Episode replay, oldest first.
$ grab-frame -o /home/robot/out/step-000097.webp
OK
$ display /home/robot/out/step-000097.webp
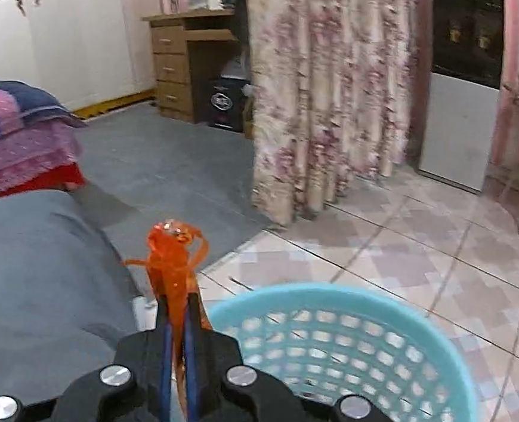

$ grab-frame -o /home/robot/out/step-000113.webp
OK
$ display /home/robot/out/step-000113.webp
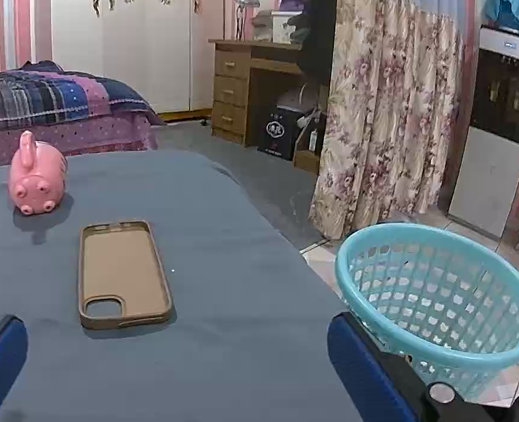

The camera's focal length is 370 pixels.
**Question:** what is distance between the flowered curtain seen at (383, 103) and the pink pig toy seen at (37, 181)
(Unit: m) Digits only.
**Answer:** 1.18

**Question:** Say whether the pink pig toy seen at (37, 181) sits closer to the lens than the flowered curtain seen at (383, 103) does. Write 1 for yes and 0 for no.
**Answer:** 1

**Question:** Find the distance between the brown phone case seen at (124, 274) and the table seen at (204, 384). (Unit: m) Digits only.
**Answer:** 0.13

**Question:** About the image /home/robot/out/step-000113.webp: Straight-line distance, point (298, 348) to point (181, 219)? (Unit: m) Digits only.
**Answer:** 0.22

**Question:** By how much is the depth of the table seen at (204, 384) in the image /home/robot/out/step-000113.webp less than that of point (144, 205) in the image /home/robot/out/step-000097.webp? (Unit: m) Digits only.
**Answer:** 1.22

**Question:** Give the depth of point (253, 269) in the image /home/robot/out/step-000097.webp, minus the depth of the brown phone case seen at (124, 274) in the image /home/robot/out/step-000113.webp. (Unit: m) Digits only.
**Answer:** 0.80

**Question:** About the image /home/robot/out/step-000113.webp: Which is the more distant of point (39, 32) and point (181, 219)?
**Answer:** point (39, 32)

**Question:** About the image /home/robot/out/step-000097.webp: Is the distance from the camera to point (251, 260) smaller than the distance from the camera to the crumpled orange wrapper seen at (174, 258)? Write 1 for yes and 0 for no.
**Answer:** 0

